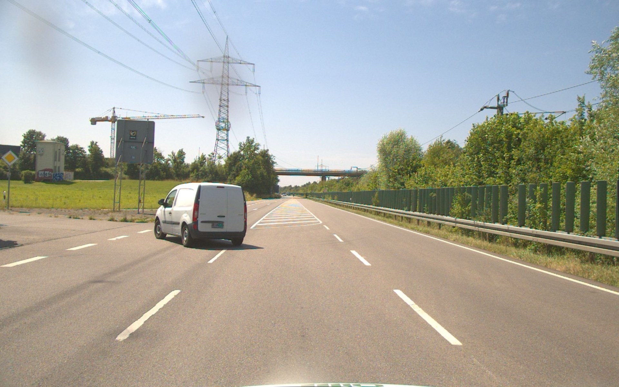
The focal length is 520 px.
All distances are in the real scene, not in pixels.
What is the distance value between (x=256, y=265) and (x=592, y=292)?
6340 millimetres

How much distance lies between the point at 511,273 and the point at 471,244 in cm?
650

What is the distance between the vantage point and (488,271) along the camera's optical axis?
35.7 ft

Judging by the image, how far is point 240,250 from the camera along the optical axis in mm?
14230

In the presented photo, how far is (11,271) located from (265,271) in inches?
189

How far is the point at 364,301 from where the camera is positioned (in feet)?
24.7

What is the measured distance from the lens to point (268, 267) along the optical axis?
35.5 feet

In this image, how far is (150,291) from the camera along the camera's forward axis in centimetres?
812

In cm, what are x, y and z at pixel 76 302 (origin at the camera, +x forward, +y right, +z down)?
(719, -329, 148)

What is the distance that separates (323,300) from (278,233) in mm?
12947

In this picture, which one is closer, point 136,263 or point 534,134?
point 136,263

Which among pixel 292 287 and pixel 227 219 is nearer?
pixel 292 287

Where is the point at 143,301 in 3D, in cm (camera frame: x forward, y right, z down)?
(733, -240, 149)

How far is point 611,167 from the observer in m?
14.3

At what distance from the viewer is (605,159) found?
14.9 meters

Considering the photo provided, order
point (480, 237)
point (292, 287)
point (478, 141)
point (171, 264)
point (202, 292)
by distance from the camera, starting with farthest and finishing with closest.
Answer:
point (478, 141)
point (480, 237)
point (171, 264)
point (292, 287)
point (202, 292)

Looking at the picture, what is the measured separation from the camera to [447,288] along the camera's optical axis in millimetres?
8801

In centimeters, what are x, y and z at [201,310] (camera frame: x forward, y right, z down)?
(700, -152, 153)

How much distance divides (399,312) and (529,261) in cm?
732

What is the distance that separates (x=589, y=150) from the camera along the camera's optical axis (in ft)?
52.7

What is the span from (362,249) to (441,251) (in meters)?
2.20

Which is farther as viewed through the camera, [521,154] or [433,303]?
[521,154]

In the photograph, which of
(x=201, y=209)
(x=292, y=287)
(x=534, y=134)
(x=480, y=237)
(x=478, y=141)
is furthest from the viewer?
(x=478, y=141)
